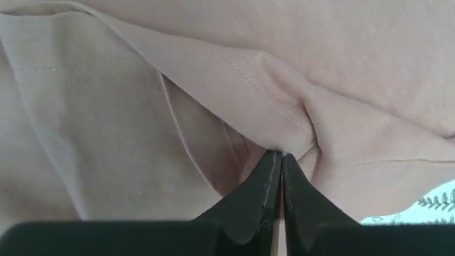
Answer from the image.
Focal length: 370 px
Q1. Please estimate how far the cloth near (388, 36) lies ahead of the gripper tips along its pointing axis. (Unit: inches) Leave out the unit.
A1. 2.1

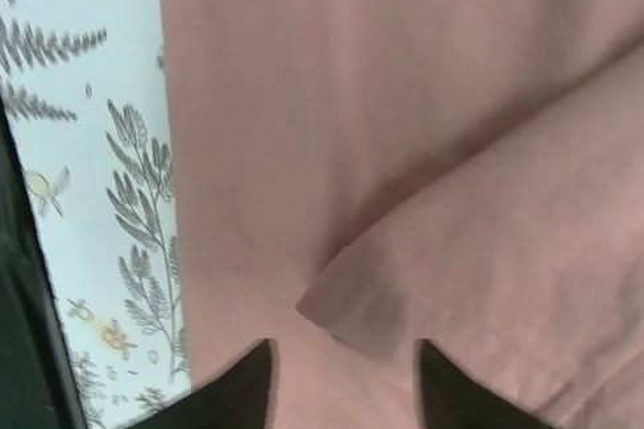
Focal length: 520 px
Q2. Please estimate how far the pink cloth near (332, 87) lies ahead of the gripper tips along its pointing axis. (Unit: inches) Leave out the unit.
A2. 2.2

